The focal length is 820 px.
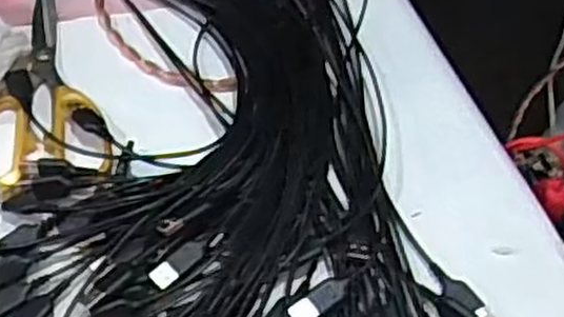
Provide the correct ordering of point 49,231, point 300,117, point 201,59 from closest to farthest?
1. point 49,231
2. point 300,117
3. point 201,59

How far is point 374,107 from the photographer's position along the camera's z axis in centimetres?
54.7

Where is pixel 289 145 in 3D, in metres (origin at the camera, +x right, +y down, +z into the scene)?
(0.004, -0.007, 0.495)

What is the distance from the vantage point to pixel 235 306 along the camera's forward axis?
433 millimetres

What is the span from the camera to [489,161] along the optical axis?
1.776 ft

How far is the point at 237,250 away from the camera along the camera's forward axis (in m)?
0.448

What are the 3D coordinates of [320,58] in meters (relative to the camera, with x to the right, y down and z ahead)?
(0.025, -0.067, 0.562)

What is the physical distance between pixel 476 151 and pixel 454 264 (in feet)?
0.299

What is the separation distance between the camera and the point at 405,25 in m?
0.612

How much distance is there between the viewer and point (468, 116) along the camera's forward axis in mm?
563

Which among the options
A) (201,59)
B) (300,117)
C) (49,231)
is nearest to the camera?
(49,231)

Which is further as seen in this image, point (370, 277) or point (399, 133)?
point (399, 133)

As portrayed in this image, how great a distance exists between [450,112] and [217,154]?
17.2cm

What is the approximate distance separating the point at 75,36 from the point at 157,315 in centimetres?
23.2

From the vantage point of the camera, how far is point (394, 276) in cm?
46.6

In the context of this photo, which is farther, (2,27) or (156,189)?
(2,27)

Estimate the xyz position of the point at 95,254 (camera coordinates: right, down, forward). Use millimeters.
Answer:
(-103, 53, 444)

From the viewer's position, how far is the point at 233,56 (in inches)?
21.78

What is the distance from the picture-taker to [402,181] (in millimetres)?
521

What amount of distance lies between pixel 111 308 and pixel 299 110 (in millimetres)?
173

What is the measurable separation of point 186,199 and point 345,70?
0.531 feet

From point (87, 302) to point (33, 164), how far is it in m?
0.098

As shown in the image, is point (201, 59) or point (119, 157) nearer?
point (119, 157)
